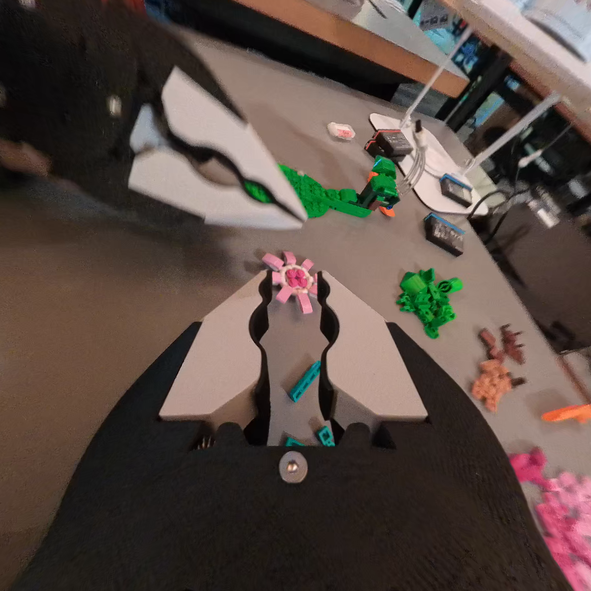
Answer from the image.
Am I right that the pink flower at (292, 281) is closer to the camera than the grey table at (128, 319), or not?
No
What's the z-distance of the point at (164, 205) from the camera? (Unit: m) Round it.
0.14 m
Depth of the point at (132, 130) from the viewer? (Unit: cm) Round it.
13 cm
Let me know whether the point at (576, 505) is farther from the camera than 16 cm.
Yes
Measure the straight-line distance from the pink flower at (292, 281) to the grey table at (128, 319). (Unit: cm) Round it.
11 cm
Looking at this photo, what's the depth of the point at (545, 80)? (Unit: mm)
297 mm
